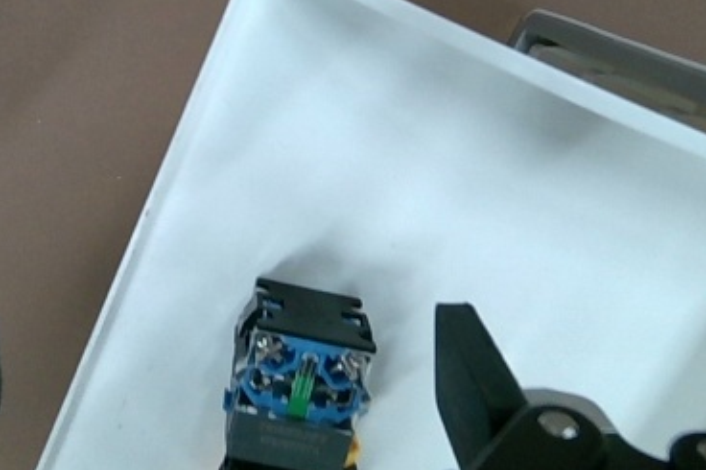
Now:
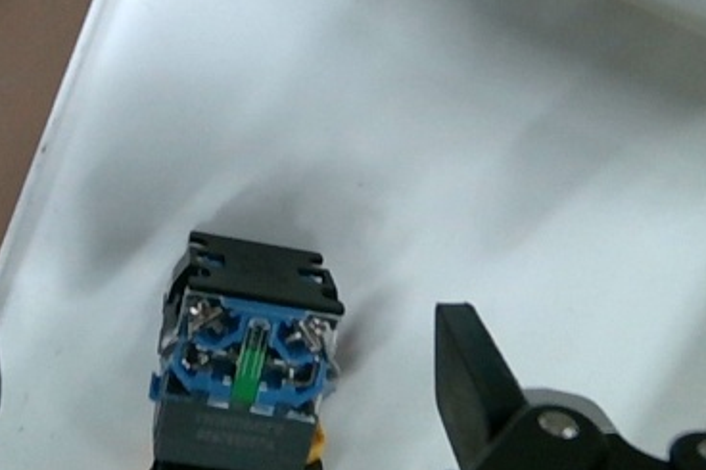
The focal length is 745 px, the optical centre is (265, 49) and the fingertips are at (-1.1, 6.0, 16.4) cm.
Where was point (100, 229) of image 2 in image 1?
[186, 274]
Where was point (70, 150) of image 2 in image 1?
[164, 214]
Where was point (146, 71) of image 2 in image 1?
[226, 158]
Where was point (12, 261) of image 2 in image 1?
[116, 295]
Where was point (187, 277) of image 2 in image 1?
[255, 318]
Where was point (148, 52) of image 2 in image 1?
[228, 144]
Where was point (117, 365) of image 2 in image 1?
[197, 381]
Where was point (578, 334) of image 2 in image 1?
[576, 371]
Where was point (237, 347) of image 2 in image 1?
[292, 374]
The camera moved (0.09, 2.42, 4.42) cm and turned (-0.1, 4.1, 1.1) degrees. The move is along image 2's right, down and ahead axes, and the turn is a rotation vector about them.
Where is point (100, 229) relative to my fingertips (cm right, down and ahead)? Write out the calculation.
In image 1: (186, 274)
Lens distortion: small
Without the rotation = (186, 274) rotated by (0.1, -4.1, -1.1) degrees = (136, 277)
Disparity in y = 277 − 229 = 48 px
Pixels from centre = 277 − 49 = 228 px
Depth = (focal length × move down − pixels from centre × move ahead) ÷ disparity = (745 × 2.42 − 228 × 4.42) ÷ 48 = (1802.9 − 1007.76) ÷ 48 = 795.14 ÷ 48 = 16.6 cm
Right of the camera = (x − centre x) × depth ÷ focal length = (100 − 265) × 16.6 ÷ 745 = -3.7 cm
Down from the camera = (y − centre y) × depth ÷ focal length = (229 − 49) × 16.6 ÷ 745 = 4.0 cm
Offset = (right, down, depth) − fingertips = (-3.7, 4.0, 16.6) − (-1.1, 6.0, 16.4) = (-2.6, -2.0, 0.2) cm
Between the fingers? no
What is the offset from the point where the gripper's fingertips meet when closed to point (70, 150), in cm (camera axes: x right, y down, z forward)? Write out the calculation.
In image 1: (164, 214)
Lens distortion: small
Without the rotation = (164, 214) rotated by (0.1, -4.1, -1.1) degrees = (112, 217)
Disparity in y = 217 − 150 = 67 px
Pixels from centre = 217 − 49 = 168 px
Depth = (focal length × move down − pixels from centre × move ahead) ÷ disparity = (745 × 2.42 − 168 × 4.42) ÷ 67 = (1802.9 − 742.56) ÷ 67 = 1060.34 ÷ 67 = 15.8 cm
Right of the camera = (x − centre x) × depth ÷ focal length = (70 − 265) × 15.8 ÷ 745 = -4.1 cm
Down from the camera = (y − centre y) × depth ÷ focal length = (150 − 49) × 15.8 ÷ 745 = 2.1 cm
Offset = (right, down, depth) − fingertips = (-4.1, 2.1, 15.8) − (-1.1, 6.0, 16.4) = (-3.0, -3.9, -0.6) cm
Between the fingers? no
